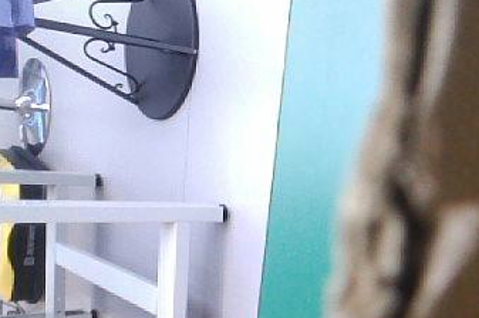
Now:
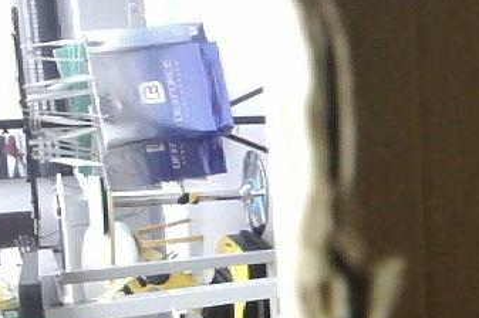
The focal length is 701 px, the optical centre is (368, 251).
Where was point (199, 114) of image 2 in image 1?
out of view
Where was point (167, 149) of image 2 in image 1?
out of view
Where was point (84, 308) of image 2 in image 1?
out of view
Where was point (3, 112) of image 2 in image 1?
out of view
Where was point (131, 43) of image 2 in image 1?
out of view
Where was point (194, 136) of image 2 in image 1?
out of view
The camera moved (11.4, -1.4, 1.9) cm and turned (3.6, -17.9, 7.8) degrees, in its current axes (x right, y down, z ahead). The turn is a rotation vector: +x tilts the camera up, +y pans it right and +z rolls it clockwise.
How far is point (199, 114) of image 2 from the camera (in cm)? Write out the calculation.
Match in image 1: out of view, so can't triangulate
Depth ≈ 310.3 cm
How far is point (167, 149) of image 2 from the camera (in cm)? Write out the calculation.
Match in image 1: out of view, so can't triangulate
Depth ≈ 324.1 cm
